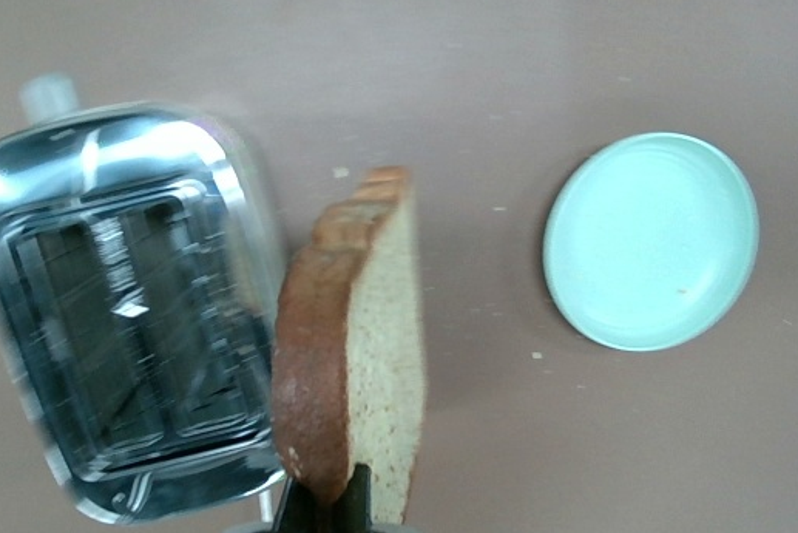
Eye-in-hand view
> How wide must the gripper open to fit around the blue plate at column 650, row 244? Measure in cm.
roughly 20.0 cm
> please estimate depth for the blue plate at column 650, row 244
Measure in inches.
roughly 21.7 in
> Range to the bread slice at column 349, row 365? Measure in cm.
roughly 14.0 cm
